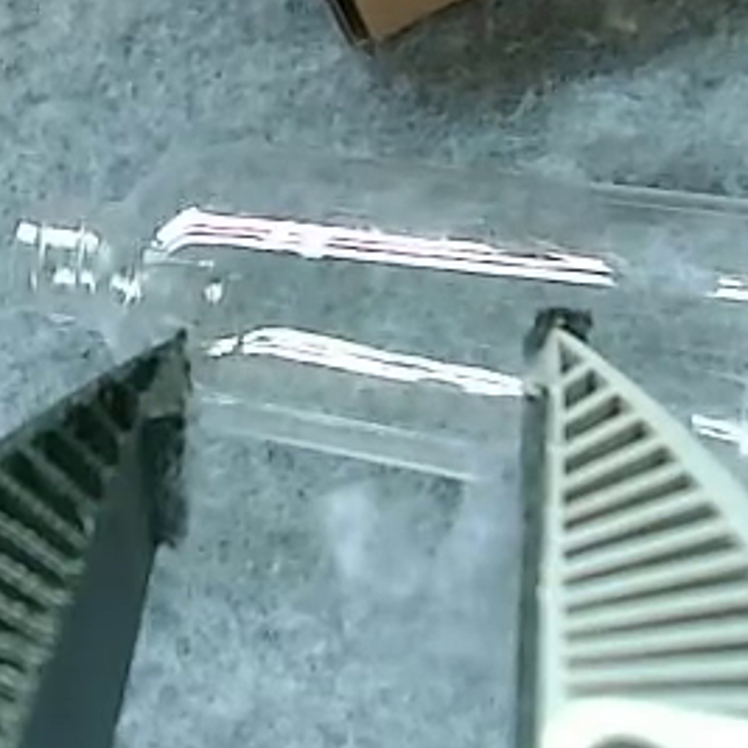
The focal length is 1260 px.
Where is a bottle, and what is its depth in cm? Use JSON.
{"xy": [354, 303], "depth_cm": 19.8}
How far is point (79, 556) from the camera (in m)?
0.103
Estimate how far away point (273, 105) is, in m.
0.213
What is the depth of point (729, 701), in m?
0.082
